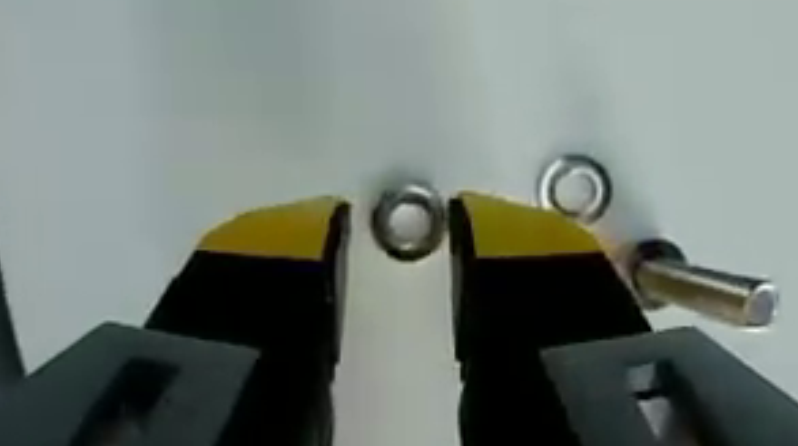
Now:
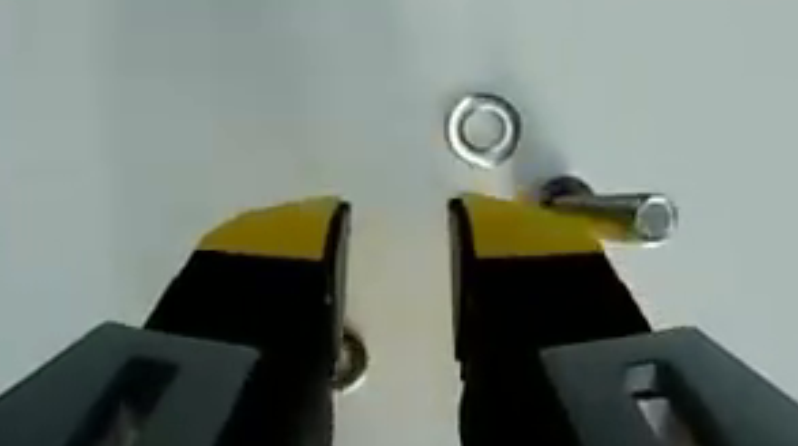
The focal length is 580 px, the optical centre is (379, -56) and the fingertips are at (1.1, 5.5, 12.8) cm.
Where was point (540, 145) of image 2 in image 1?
[631, 207]
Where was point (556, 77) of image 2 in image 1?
[642, 132]
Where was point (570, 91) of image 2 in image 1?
[655, 146]
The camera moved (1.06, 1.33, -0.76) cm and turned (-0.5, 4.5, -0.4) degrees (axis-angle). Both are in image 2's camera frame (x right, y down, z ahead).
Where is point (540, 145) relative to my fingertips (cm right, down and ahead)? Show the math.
Match in image 1: (631, 207)
Lens distortion: too large to triangulate
Depth ~ 14.2 cm
Right of the camera ~ 4.3 cm
Down from the camera ~ 5.3 cm
Offset = (right, down, depth) - fingertips = (4.3, 5.3, 14.2) - (1.1, 5.5, 12.8) = (3.2, -0.2, 1.4) cm
Between the fingers? maybe
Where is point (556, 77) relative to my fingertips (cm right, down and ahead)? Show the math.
Match in image 1: (642, 132)
Lens distortion: too large to triangulate
Depth ~ 14.9 cm
Right of the camera ~ 4.8 cm
Down from the camera ~ 3.6 cm
Offset = (right, down, depth) - fingertips = (4.8, 3.6, 14.9) - (1.1, 5.5, 12.8) = (3.7, -1.9, 2.1) cm
Between the fingers? no
